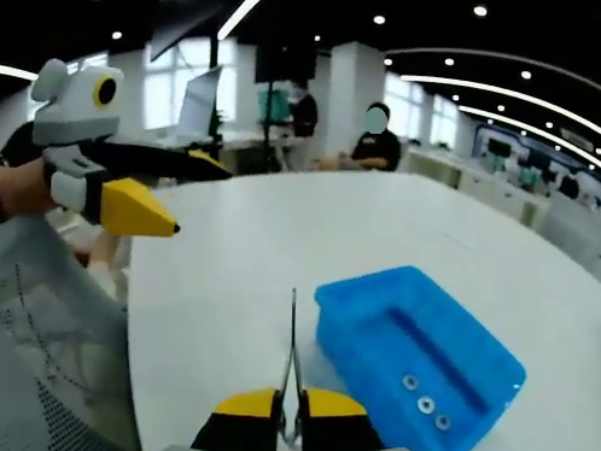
- Estimate the distance between the camera and the blue plastic container at (381, 318).
Options: 0.54 metres | 0.25 metres
- 0.25 metres
- Estimate the distance between the camera and point (250, 372).
Options: 0.05 metres | 0.18 metres | 0.02 metres | 0.09 metres
- 0.18 metres
- Estimate the distance between the camera and point (470, 226).
Options: 0.31 metres | 1.07 metres | 0.58 metres
- 0.58 metres
- Estimate the distance between the camera and point (409, 381).
Options: 0.55 metres | 0.99 metres | 0.31 metres | 0.17 metres
- 0.17 metres
- Estimate the distance between the camera and point (431, 76).
Options: 12.20 metres | 3.97 metres | 6.96 metres
- 3.97 metres
- Estimate the distance between the camera and point (197, 355).
Options: 0.19 metres | 0.09 metres | 0.40 metres | 0.04 metres
- 0.19 metres
- Next, the distance between the blue plastic container at (381, 318) and point (409, 381).
Options: 0.15 metres | 0.08 metres
- 0.08 metres
- what is distance of point (233, 126) to the camera
Options: 2.11 metres | 3.61 metres
- 3.61 metres
